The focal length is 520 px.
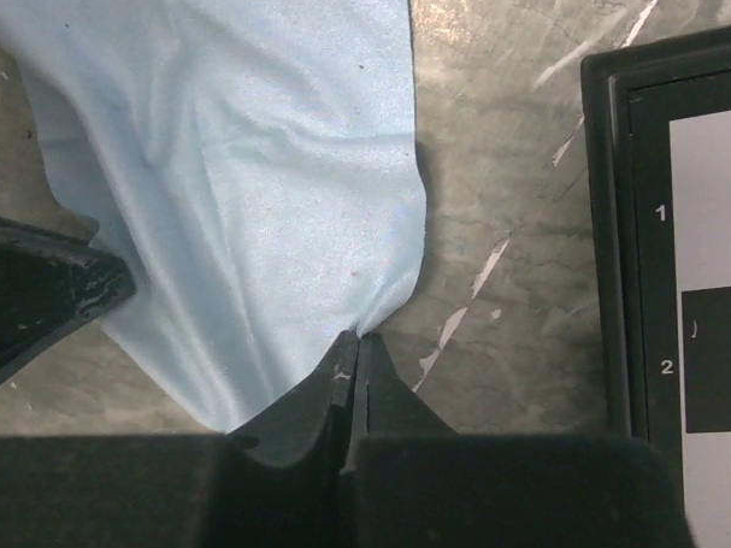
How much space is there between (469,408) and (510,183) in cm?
6.7

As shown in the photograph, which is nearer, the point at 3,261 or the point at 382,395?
the point at 382,395

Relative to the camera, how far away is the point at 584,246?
0.13m

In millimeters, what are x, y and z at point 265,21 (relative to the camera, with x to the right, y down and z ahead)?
(-25, -63, 130)

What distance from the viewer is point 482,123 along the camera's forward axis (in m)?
0.13

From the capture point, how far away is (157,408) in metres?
0.18

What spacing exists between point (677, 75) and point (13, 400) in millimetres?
229

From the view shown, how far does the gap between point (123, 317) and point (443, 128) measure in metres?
0.11

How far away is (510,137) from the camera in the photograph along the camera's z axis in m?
0.13

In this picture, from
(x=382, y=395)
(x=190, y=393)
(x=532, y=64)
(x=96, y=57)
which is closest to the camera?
(x=382, y=395)

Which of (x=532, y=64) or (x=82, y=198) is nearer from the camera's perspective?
(x=532, y=64)

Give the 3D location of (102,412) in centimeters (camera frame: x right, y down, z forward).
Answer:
(-9.3, 4.9, 18.6)

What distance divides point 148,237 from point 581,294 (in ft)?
0.40

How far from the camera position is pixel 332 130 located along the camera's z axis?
0.441ft

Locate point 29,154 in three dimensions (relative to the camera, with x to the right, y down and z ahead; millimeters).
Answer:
(-102, -36, 160)

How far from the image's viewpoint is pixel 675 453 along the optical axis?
12.1 centimetres

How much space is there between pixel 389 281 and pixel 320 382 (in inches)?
1.91

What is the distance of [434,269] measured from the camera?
5.59 inches

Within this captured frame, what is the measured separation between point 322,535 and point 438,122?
0.10 metres

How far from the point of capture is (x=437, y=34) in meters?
0.12

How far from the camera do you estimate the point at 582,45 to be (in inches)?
4.63

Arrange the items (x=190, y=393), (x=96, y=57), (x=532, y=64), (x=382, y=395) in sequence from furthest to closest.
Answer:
(x=190, y=393), (x=96, y=57), (x=532, y=64), (x=382, y=395)

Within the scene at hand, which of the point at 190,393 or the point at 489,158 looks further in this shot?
the point at 190,393
